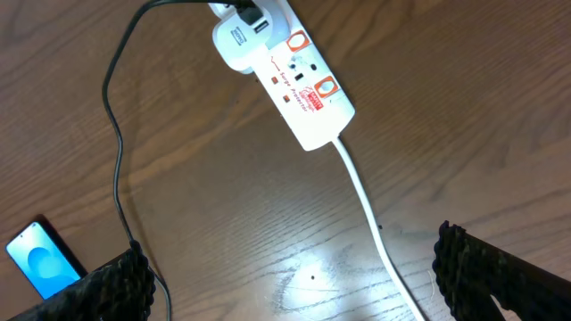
In this image, the phone sits on the gripper's left.
The approach-axis offset between the TCP and the phone is 8.8 inches.
